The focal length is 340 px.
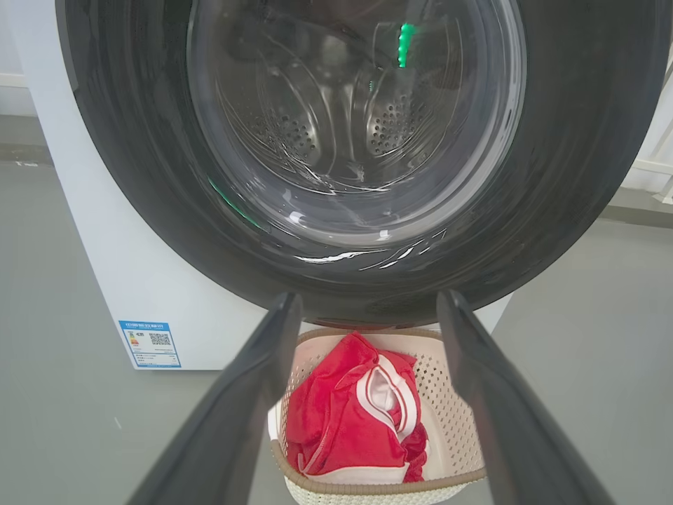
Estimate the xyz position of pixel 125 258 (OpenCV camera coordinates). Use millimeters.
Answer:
(-264, 8, 449)

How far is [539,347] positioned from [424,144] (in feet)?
2.048

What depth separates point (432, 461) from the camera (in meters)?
0.501

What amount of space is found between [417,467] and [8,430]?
57.6cm

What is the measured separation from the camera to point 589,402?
25.78 inches

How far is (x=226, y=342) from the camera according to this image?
551 millimetres

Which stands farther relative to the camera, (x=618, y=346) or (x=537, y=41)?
(x=618, y=346)

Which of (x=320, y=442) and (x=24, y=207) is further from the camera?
(x=24, y=207)

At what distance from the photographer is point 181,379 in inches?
22.60

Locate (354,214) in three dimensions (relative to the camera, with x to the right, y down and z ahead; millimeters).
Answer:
(26, -52, 471)

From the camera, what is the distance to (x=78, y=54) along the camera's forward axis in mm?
277

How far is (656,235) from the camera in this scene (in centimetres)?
139.2

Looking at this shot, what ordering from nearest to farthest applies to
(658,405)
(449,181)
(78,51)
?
(78,51), (449,181), (658,405)

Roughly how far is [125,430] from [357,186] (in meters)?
0.483

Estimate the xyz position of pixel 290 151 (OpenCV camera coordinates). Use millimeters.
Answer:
(-56, -126, 441)

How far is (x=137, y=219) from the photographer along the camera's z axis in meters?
0.419

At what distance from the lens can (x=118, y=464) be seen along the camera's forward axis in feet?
1.514

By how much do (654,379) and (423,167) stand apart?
85.2cm

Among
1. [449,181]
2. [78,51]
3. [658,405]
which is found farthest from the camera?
[658,405]

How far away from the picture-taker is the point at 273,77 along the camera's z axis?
393 millimetres

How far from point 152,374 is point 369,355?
0.361 metres

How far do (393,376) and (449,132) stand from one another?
1.185 feet

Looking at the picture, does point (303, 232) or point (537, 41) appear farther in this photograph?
point (303, 232)
